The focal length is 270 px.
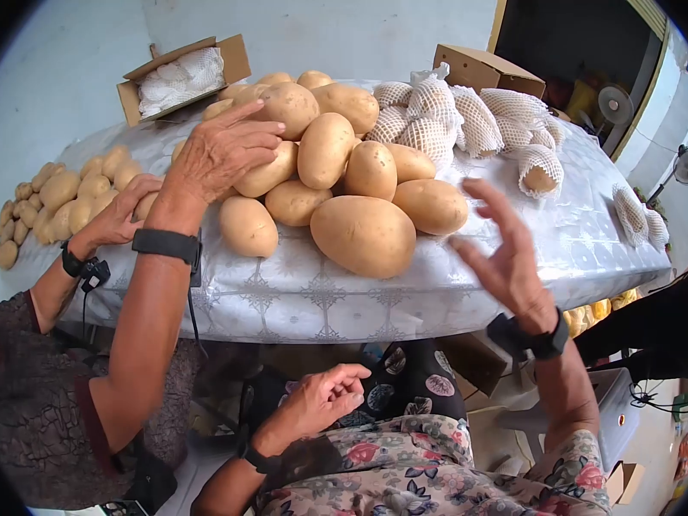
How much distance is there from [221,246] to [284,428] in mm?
256

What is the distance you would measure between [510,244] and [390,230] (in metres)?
0.12

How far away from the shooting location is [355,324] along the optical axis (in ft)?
1.16

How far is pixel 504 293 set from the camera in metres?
0.21

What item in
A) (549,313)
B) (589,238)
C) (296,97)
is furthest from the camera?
(589,238)

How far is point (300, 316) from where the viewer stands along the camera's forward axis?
0.34 m

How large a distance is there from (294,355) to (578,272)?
97.2cm

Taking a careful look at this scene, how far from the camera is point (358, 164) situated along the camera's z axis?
11.44 inches

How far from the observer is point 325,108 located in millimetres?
351

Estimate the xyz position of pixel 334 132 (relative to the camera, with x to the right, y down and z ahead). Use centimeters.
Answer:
(-1.2, -14.9, 28.9)

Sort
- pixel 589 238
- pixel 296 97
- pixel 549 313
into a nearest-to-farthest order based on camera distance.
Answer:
pixel 549 313 → pixel 296 97 → pixel 589 238

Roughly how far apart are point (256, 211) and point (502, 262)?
27.7cm

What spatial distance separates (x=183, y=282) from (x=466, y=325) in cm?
37.6

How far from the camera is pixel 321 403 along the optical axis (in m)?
0.27

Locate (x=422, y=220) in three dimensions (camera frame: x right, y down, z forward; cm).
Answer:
(9.6, -4.6, 31.4)

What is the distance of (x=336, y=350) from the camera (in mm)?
966

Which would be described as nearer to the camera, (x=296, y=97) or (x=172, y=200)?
(x=172, y=200)

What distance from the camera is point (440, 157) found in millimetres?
395

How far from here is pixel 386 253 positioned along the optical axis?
0.26 metres

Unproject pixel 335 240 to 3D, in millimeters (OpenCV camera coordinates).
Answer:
(-9, -18, 279)

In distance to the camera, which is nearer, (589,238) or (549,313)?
(549,313)

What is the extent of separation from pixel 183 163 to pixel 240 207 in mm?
99
